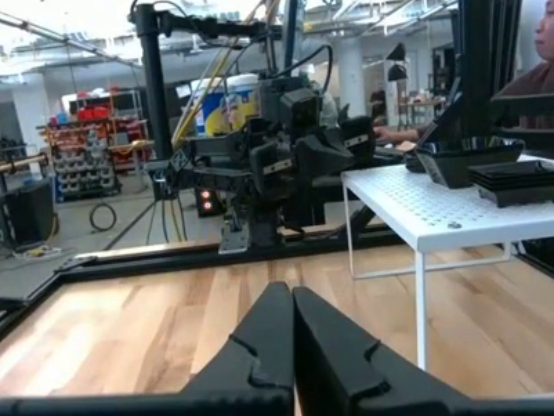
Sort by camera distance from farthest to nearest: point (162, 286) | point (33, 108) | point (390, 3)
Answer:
point (33, 108)
point (390, 3)
point (162, 286)

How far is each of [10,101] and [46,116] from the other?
1.060ft

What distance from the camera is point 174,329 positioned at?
0.464 metres

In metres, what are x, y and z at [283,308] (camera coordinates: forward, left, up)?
(0.088, -0.001, -0.020)

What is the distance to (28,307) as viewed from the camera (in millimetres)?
547

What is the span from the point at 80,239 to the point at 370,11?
2.884 meters

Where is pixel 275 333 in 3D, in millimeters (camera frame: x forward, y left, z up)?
(77, 0, -22)

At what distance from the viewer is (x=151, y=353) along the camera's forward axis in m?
0.428

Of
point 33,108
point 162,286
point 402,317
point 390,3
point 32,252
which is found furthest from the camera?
point 33,108

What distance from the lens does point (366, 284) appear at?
1.713 feet

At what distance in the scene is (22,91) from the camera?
3.911 metres

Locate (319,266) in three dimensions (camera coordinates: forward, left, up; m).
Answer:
(0.581, -0.054, -0.076)

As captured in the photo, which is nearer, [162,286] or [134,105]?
[162,286]

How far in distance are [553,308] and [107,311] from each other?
0.483m

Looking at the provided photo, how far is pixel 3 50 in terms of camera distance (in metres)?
3.762

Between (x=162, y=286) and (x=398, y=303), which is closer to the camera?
(x=398, y=303)

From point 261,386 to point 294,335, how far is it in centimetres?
2.0

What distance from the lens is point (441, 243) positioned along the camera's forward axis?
314 millimetres

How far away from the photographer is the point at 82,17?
12.188 feet

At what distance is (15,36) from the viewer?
3747 millimetres

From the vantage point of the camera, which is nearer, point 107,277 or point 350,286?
point 350,286

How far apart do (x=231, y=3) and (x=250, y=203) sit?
10.799ft

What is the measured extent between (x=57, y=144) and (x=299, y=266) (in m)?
3.905
